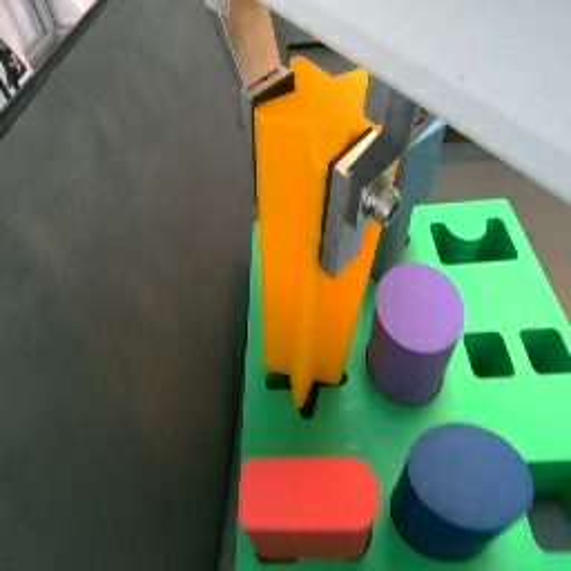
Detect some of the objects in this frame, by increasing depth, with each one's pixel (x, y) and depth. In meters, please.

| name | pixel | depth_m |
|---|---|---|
| blue cylinder | [458, 487] | 0.154 |
| red block | [291, 507] | 0.156 |
| purple cylinder | [418, 320] | 0.199 |
| green shape sorting board | [509, 373] | 0.236 |

